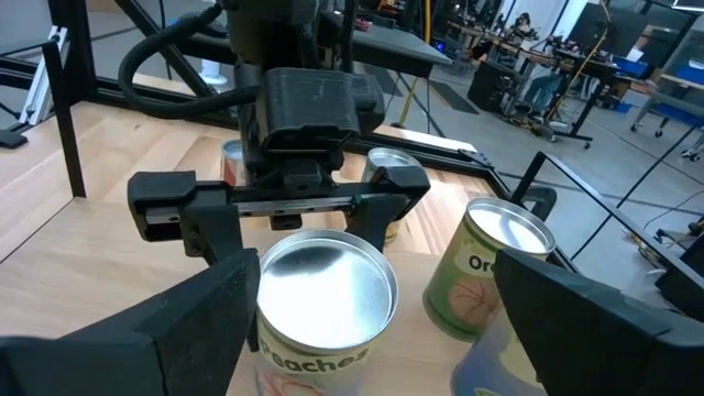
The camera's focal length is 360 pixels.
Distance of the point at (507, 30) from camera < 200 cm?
no
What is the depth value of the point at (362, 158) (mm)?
approx. 642 mm
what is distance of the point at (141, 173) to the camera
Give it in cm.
approx. 19.4 cm
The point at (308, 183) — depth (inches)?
approx. 8.7 in
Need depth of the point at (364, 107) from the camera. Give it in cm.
approx. 20.4 cm
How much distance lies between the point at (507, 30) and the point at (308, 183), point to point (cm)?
approx. 505.2 cm
